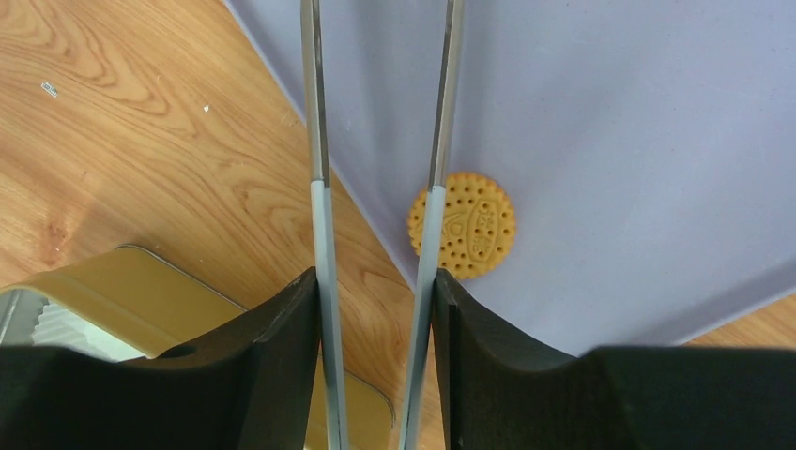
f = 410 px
Is the tray at x=625, y=107 still farther away than 10 centimeters along the line the tool tip is pointing? Write 1 for yes and 0 for no.
=> 0
Left or right of the claw is the cookie at x=479, y=224?
=> right
What's the horizontal offset of the tray at x=625, y=107 from the tool tip in this view? Give it in centimetres.
=> right: 10.5 centimeters
tcp to the cookie at x=479, y=224 along the approach axis, how far
Give it in centimetres.
=> around 3.4 centimeters
